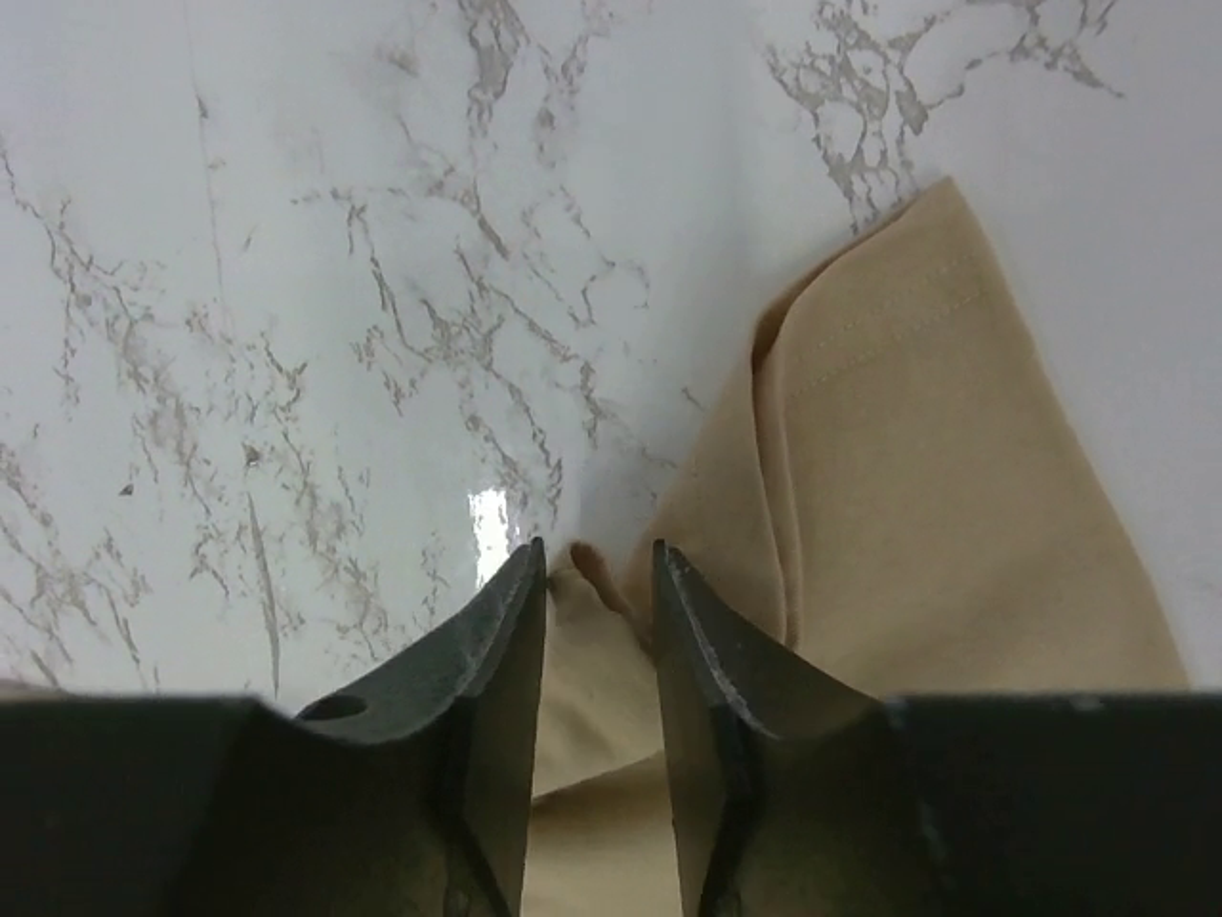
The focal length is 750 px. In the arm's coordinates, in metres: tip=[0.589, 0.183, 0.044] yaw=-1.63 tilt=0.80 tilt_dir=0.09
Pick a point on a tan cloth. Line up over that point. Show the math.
Tan cloth: pixel (888, 497)
Spot straight below the gripper: (614, 542)
Gap right in the image ≈ 0.059 m
Gap up in the image ≈ 0.011 m
Image right, in the arm's axes = (cos(yaw), sin(yaw)) = (cos(-1.63), sin(-1.63)) = (-0.059, -0.998)
Image up, in the arm's axes = (-sin(yaw), cos(yaw)) = (0.998, -0.059)
Move = gap right * image right + gap up * image up = 0.059 * (-0.059, -0.998) + 0.011 * (0.998, -0.059) = (0.007, -0.060) m
Target = tip + move = (0.589, 0.183) + (0.007, -0.060) = (0.596, 0.123) m
Distance to move = sqrt(0.007^2 + (-0.060)^2) = 0.060 m
Lined up to begin with (within 0.02 m)? 0.060 >= 0.02, so no
